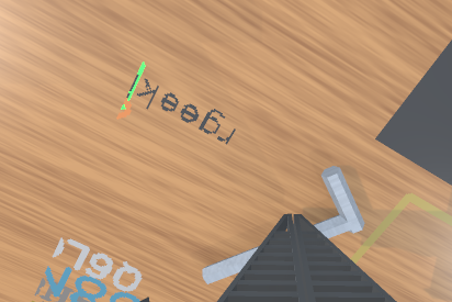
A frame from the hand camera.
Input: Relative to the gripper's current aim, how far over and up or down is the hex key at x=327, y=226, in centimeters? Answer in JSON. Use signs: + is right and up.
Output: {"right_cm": 1.3, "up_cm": -0.3}
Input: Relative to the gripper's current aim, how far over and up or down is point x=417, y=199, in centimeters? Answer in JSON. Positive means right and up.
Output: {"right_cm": 4.8, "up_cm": 0.6}
